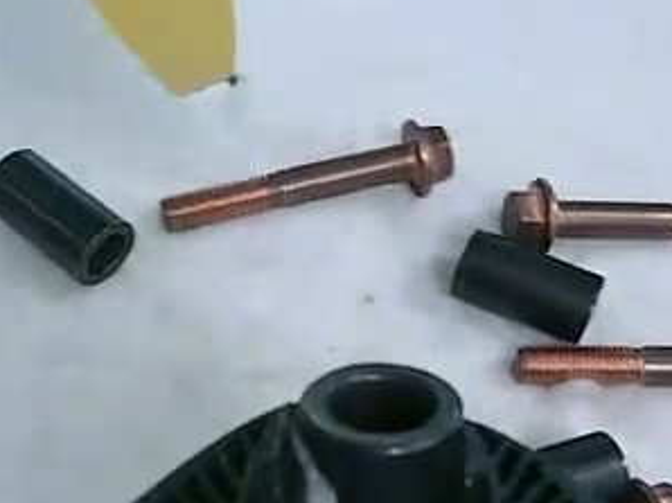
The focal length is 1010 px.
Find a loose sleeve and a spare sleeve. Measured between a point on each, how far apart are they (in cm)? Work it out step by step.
Loose sleeve: pixel (528, 285), depth ≈ 23.4 cm
Spare sleeve: pixel (57, 215), depth ≈ 22.9 cm
Difference in the image plane ≈ 10.8 cm
Depth difference = 23.4 - 22.9 = 0.5 cm
Distance = √(difference in the image plane² + depth difference²) = √(10.8² + 0.5²) = 10.8 cm
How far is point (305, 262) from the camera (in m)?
0.248
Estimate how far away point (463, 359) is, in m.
0.237
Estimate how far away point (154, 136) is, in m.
0.266
